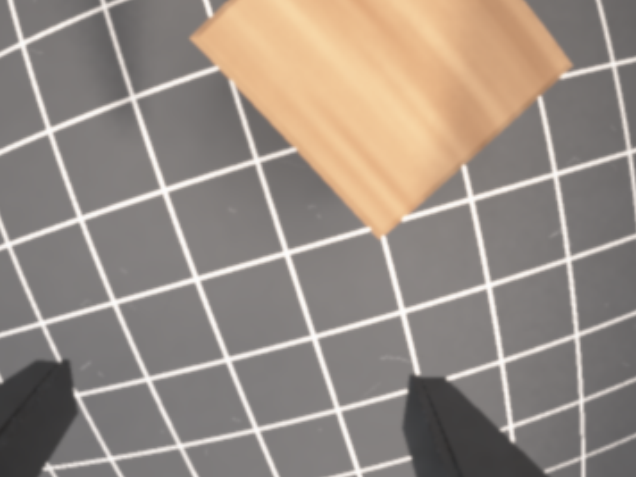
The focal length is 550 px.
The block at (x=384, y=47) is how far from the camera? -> 9.2 cm
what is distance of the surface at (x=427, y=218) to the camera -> 15.2 cm
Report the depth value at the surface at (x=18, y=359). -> 16.1 cm
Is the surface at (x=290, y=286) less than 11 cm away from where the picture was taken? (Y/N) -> N
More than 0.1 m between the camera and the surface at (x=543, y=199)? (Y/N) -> Y
